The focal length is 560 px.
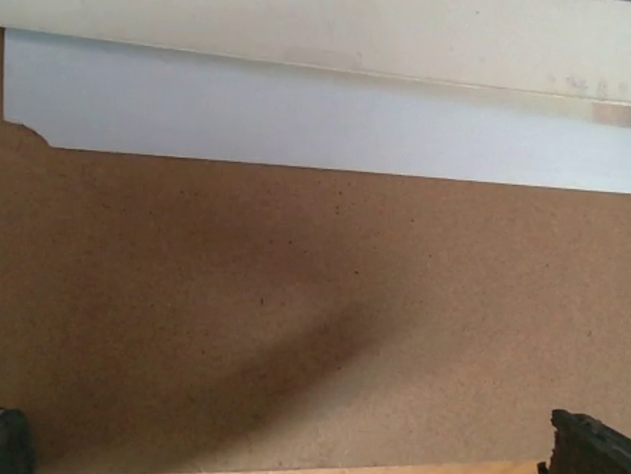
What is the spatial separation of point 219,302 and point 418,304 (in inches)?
1.79

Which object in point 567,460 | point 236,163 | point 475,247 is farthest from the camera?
point 475,247

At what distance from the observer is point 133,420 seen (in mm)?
103

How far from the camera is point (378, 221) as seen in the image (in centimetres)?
12.0

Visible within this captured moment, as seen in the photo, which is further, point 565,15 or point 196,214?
point 565,15

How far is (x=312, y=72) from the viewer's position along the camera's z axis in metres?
0.113

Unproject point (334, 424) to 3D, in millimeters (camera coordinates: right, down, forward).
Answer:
(4, 41, 121)

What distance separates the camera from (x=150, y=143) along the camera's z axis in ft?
0.331

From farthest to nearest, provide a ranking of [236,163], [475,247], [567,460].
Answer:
[475,247]
[236,163]
[567,460]

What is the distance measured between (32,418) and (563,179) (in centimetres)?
12.8

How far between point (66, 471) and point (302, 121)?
0.080m

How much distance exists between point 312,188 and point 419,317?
0.039 metres

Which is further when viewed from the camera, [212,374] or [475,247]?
[475,247]

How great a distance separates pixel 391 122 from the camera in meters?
0.120

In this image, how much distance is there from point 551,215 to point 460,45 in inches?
1.88

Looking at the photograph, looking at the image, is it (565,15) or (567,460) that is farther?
(565,15)

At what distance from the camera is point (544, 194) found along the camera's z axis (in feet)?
0.455

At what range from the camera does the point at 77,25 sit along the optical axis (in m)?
0.095

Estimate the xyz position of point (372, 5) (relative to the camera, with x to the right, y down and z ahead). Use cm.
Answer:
(1.2, -4.8, 11.6)

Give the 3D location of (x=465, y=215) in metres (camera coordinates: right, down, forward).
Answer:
(0.034, -0.005, 0.129)

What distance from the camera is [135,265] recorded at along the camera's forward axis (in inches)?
4.01

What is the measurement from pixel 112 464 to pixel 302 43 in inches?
3.49

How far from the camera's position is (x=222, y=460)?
11.1cm
